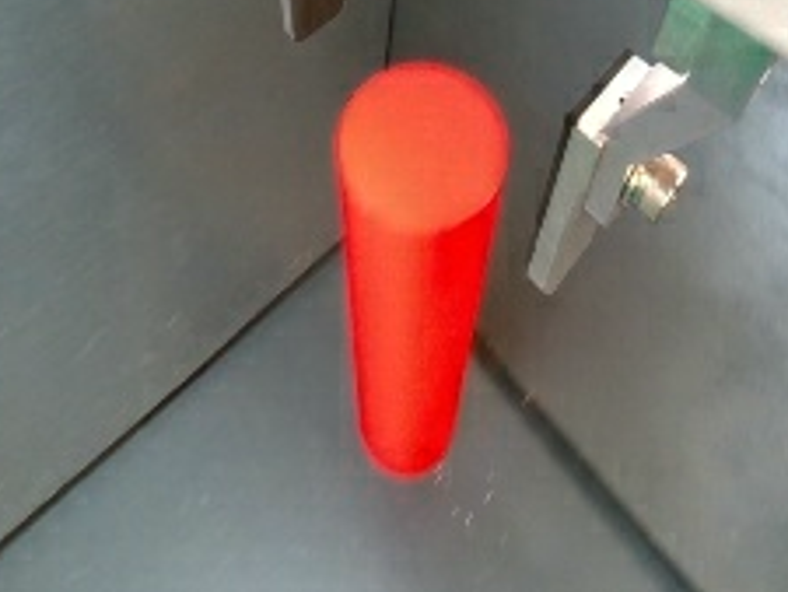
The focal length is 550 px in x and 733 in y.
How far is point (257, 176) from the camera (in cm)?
29.2
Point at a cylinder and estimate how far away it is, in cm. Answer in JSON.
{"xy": [418, 148], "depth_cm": 15.7}
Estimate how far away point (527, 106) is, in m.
0.28
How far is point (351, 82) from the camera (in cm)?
31.8
